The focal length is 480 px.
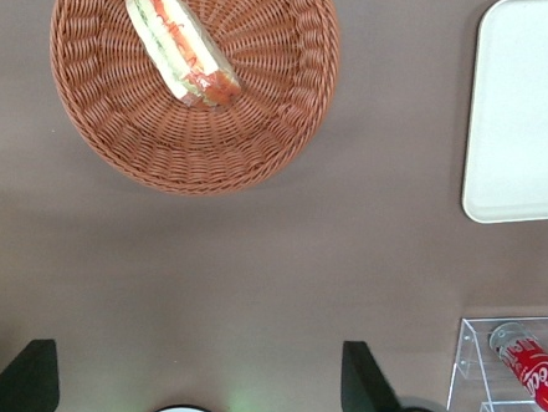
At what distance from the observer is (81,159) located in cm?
56.4

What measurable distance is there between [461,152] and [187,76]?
0.36 meters

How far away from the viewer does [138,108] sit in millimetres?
535

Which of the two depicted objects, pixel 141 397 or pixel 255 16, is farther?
pixel 141 397

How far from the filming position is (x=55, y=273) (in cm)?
61.7

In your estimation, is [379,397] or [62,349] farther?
[62,349]

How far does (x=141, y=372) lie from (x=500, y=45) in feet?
2.05

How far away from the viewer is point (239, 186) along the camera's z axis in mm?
530

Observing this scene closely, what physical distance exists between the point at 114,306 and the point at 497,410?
0.58 metres

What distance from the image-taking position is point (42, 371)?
13.5 centimetres

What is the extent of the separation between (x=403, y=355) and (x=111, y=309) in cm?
41.6

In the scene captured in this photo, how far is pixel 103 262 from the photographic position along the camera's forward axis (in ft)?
2.02

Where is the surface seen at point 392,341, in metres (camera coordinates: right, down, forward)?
(0.165, 0.190, 0.696)

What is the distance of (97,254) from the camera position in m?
0.61

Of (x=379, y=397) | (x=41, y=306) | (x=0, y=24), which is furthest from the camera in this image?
(x=41, y=306)

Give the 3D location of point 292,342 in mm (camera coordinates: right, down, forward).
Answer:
(25, 192, 685)

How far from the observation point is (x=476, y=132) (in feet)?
1.92

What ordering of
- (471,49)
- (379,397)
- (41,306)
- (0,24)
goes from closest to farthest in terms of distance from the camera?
(379,397) < (0,24) < (471,49) < (41,306)

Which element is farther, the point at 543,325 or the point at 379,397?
the point at 543,325

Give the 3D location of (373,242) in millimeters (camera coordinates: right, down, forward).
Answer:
(127, 46, 634)

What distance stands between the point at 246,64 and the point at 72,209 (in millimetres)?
281

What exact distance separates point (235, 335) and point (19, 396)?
22.45 inches

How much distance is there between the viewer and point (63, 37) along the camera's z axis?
0.47 metres
